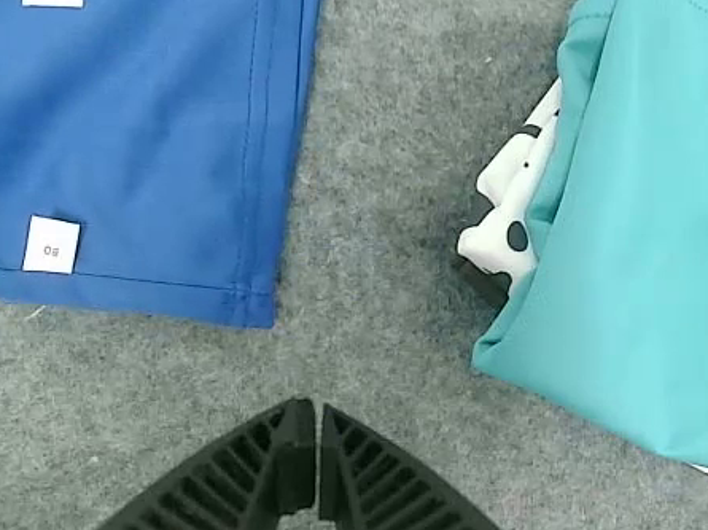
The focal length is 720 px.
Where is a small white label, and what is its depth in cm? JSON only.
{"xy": [51, 244], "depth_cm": 23.3}
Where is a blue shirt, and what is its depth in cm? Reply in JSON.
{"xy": [78, 97], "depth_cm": 23.3}
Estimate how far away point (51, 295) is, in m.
0.235
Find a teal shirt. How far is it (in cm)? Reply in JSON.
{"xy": [699, 210], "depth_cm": 23.3}
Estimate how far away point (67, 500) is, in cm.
23.9
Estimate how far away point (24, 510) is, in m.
0.236
